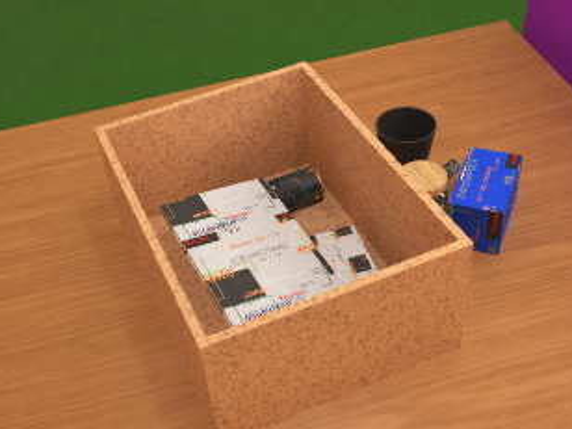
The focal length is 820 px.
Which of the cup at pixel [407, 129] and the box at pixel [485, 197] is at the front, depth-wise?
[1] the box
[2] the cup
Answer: [1] the box
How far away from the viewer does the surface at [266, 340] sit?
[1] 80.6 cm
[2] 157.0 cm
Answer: [1] 80.6 cm
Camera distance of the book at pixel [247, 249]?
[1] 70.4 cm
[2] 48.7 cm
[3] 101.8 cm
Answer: [3] 101.8 cm
